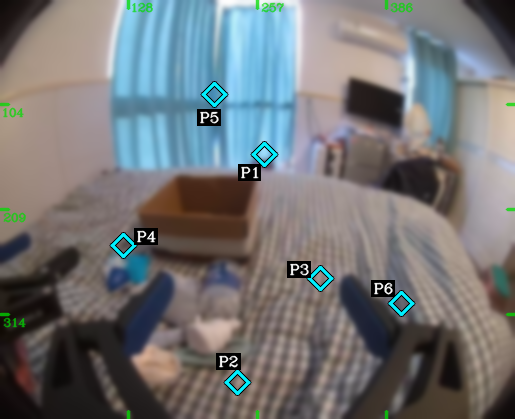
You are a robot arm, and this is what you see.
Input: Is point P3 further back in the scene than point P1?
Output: No.
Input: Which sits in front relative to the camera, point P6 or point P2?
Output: point P2
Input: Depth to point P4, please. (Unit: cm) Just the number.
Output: 38.6
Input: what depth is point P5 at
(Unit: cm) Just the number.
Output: 200.3
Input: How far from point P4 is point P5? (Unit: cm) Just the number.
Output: 222.1
